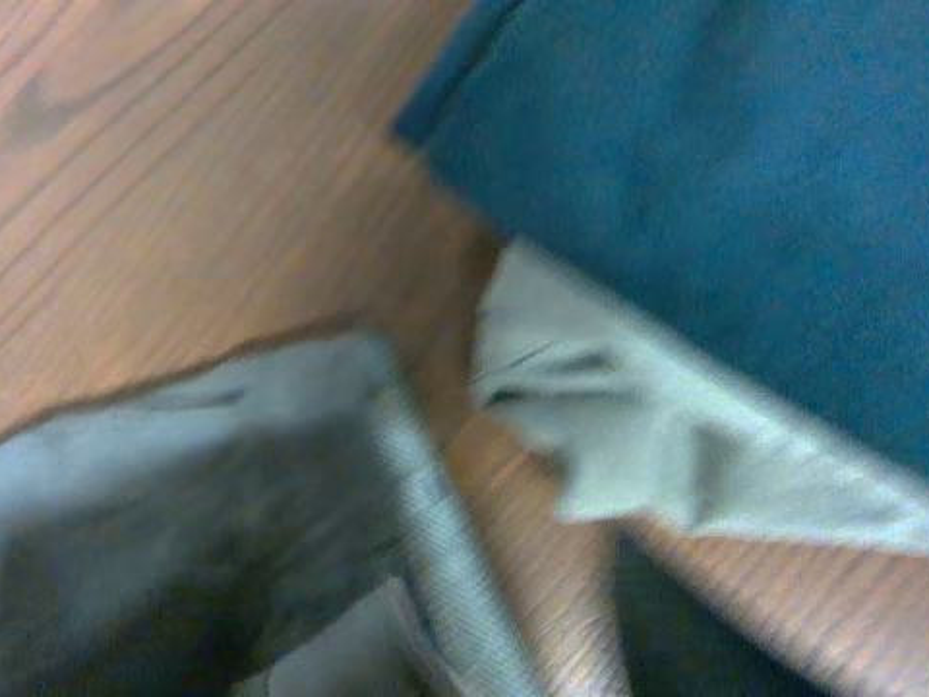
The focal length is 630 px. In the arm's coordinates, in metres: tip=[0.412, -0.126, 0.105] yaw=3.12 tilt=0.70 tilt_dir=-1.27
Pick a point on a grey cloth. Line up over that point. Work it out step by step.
Grey cloth: at (122, 562)
Spot straight below the gripper: (516, 531)
Gap right in the image ≈ -0.146 m
Gap up in the image ≈ -0.014 m
Image right, in the arm's axes = (cos(yaw), sin(yaw)) = (cos(3.12), sin(3.12)) = (-1.000, 0.022)
Image up, in the arm's axes = (-sin(yaw), cos(yaw)) = (-0.022, -1.000)
Move = gap right × image right + gap up × image up = -0.146 × (-1.000, 0.022) + (-0.014) × (-0.022, -1.000) = (0.146, 0.011) m
Target = tip + move = (0.412, -0.126) + (0.146, 0.011) = (0.558, -0.115) m
Length of the move = √(0.146² + 0.011²) = 0.146 m
Lined up before the move (within 0.02 m)? 0.146 ≥ 0.02, so no
